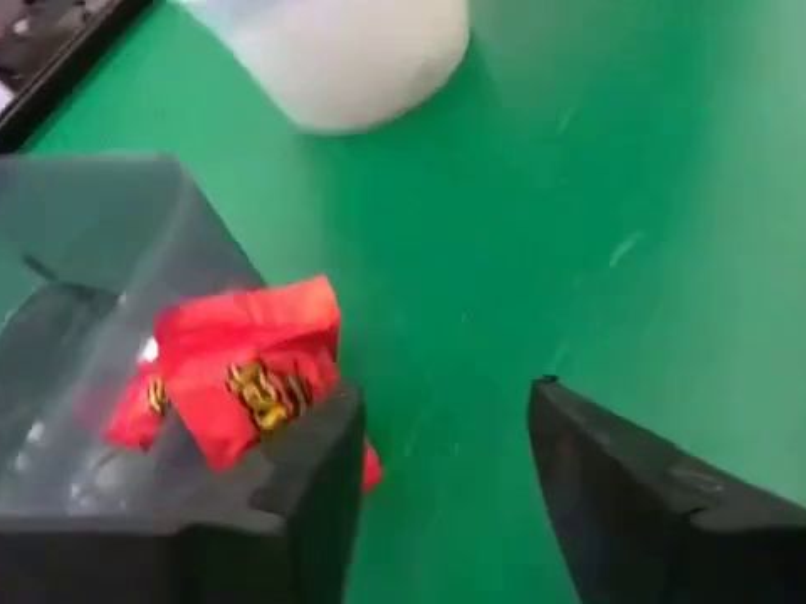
Moving straight along its axis, the tool tip reaches the level of the red-orange packet at (235, 378) after 3.1 centimetres.
From the viewpoint of this photo, the dark translucent tub at (9, 319) is 27.4 centimetres away.
With the gripper as reference, the dark translucent tub at (9, 319) sits to the left.
